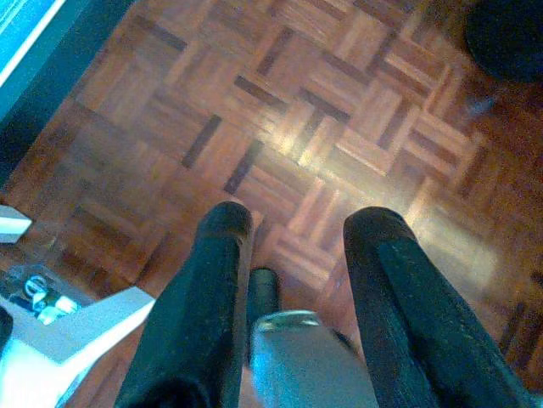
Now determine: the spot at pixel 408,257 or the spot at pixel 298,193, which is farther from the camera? the spot at pixel 298,193
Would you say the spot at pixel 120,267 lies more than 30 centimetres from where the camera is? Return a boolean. true
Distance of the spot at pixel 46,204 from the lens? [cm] 64.3 centimetres
